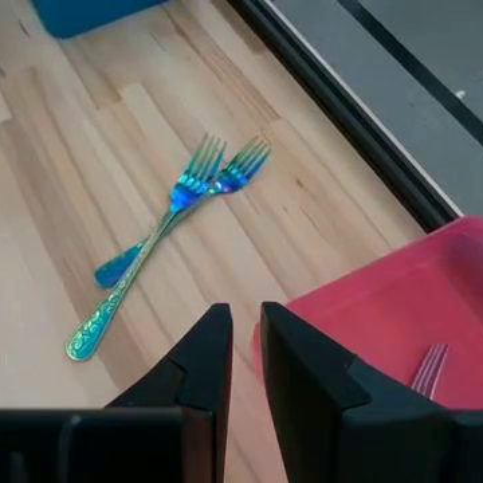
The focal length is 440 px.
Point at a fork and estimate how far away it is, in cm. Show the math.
Position in the image: (199, 176)
Edges: (76, 360), (221, 140)
Size in pixels = √((221 − 76)² + (360 − 140)²) = 263 px
Physical size ≈ 21.9 cm
Distance from the camera = focal length × physical size ÷ size in pixels = 440 × 21.9 ÷ 263 = 36.6 cm
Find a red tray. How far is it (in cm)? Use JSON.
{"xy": [455, 293], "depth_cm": 33.7}
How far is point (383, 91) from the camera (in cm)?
152.1
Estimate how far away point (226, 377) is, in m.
0.076
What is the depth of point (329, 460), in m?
0.063
